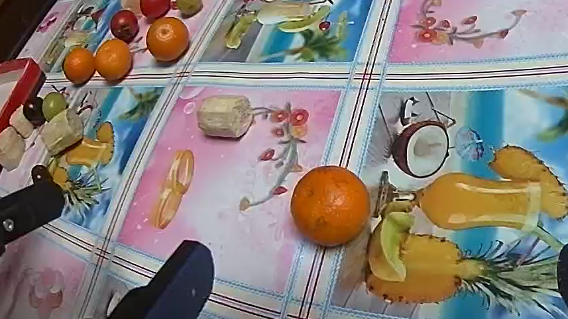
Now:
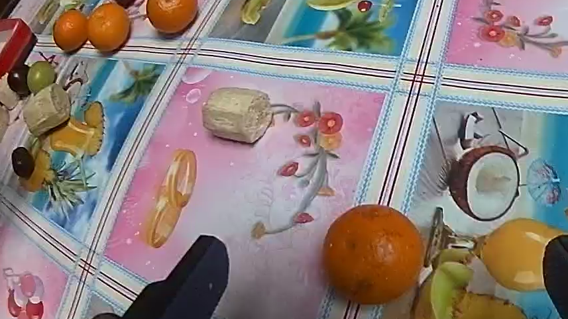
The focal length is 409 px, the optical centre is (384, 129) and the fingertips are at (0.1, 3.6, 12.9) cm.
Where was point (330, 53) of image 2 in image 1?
[297, 64]
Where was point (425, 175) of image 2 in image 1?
[374, 147]
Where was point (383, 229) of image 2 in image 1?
[333, 178]
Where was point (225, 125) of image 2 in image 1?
[215, 123]
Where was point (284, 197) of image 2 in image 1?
[264, 176]
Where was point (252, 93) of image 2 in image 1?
[236, 97]
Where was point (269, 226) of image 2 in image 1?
[252, 200]
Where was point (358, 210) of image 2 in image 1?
[316, 169]
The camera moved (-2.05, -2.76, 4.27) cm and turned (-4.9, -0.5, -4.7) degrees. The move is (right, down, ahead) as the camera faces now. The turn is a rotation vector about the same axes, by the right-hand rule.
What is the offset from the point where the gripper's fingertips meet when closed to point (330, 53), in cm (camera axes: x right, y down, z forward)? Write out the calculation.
Match in image 1: (297, 64)
Lens distortion: small
Corrected for the turn = (297, 64) rotated by (4.9, 0.5, 4.7) degrees = (306, 21)
Parallax in y = 21 - 53 = -32 px
Pixels from centre = 21 - 129 = -108 px
Depth = (focal length · move down - pixels from centre · move ahead) / parallax = (409 · (-2.76) - (-108) · 4.27) / (-32) = (-1128.84 - (-461.16)) / (-32) = -667.68 / (-32) = 20.9 cm
Right of the camera = (x - centre x) · depth / focal length = (330 - 384) · 20.9 / 409 = -2.8 cm
Down from the camera = (y - centre y) · depth / focal length = (53 - 129) · 20.9 / 409 = -3.9 cm
From the fingertips = (right, down, depth) - fingertips = (-2.8, -3.9, 20.9) - (0.1, 3.6, 12.9) = (-2.9, -7.5, 8.0) cm
Would closing now pinch that exact spot? no
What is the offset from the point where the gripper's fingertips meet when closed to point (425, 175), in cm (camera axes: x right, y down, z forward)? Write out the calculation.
Match in image 1: (374, 147)
Lens distortion: small
Corrected for the turn = (374, 147) rotated by (4.9, 0.5, 4.7) degrees = (378, 111)
Parallax in y = 111 - 175 = -64 px
Pixels from centre = 111 - 129 = -18 px
Depth = (focal length · move down - pixels from centre · move ahead) / parallax = (409 · (-2.76) - (-18) · 4.27) / (-64) = (-1128.84 - (-76.86)) / (-64) = -1051.98 / (-64) = 16.4 cm
Right of the camera = (x - centre x) · depth / focal length = (425 - 384) · 16.4 / 409 = 1.6 cm
Down from the camera = (y - centre y) · depth / focal length = (175 - 129) · 16.4 / 409 = 1.8 cm
From the fingertips = (right, down, depth) - fingertips = (1.6, 1.8, 16.4) - (0.1, 3.6, 12.9) = (1.5, -1.8, 3.5) cm
Would closing now pinch that exact spot? no
